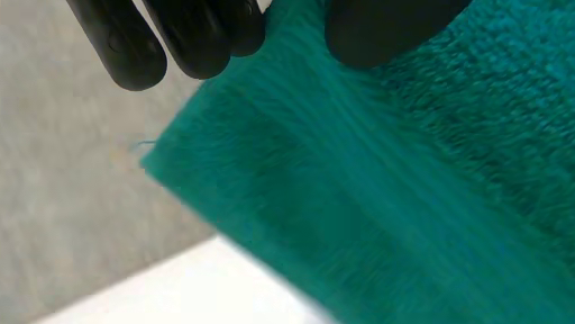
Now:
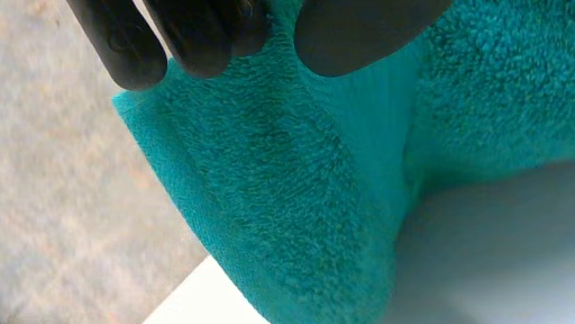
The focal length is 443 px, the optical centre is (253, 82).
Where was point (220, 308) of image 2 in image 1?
[151, 322]
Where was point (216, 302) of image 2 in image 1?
[148, 314]
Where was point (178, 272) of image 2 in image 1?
[119, 270]
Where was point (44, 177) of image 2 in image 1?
[27, 123]
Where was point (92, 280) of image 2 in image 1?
[32, 245]
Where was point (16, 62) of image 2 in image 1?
[47, 3]
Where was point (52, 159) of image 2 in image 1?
[42, 109]
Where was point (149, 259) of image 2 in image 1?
[97, 245]
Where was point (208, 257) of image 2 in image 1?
[155, 265]
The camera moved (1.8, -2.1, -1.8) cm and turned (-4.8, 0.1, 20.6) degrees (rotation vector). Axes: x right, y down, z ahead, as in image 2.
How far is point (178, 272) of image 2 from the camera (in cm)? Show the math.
In image 1: (119, 270)
Lens distortion: small
With the camera's turn undone = (119, 270) rotated by (4.8, -0.1, -20.6) degrees = (189, 262)
Shift in x = 189 - 178 = 11 px
Pixels from centre = 189 - 253 = -64 px
Depth = (focal length * move right - pixels from centre * move ahead) / shift = (443 * 1.8 - (-64) * (-1.8)) / 11 = (797.4 - 115.2) / 11 = 682.2 / 11 = 62.0 cm
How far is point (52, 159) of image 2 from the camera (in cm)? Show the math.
In image 1: (42, 109)
Lens distortion: small
With the camera's turn undone = (42, 109) rotated by (4.8, -0.1, -20.6) degrees = (59, 145)
Shift in y = 145 - 159 = -14 px
Pixels from centre = 145 - 82 = 63 px
Depth = (focal length * move down - pixels from centre * move ahead) / shift = (443 * (-2.1) - 63 * (-1.8)) / (-14) = (-930.3 - (-113.4)) / (-14) = -816.9 / (-14) = 58.4 cm
